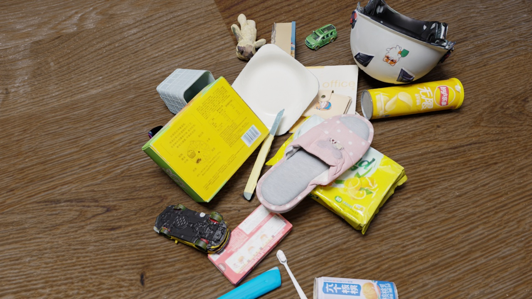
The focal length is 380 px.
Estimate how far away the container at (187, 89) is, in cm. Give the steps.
Edges: (167, 108), (210, 71)
Physical size ≈ 12.5 cm
Apparent size = √((210 - 167)² + (108 - 71)²) = 57 px
Distance from the camera = focal length · physical size / apparent size = 380 · 12.5 / 57 = 83.3 cm
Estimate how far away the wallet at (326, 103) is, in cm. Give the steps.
Edges: (301, 115), (350, 97)
Physical size ≈ 11.8 cm
Apparent size = √((350 - 301)² + (115 - 97)²) = 52 px
Distance from the camera = focal length · physical size / apparent size = 380 · 11.8 / 52 = 86.2 cm
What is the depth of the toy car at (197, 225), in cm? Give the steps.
Edges: (158, 215), (228, 239)
Physical size ≈ 14.0 cm
Apparent size = √((228 - 158)² + (239 - 215)²) = 74 px
Distance from the camera = focal length · physical size / apparent size = 380 · 14.0 / 74 = 71.9 cm
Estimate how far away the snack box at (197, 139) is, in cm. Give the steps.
Edges: (246, 103), (171, 178)
Physical size ≈ 21.2 cm
Apparent size = √((246 - 171)² + (178 - 103)²) = 106 px
Distance from the camera = focal length · physical size / apparent size = 380 · 21.2 / 106 = 76.0 cm
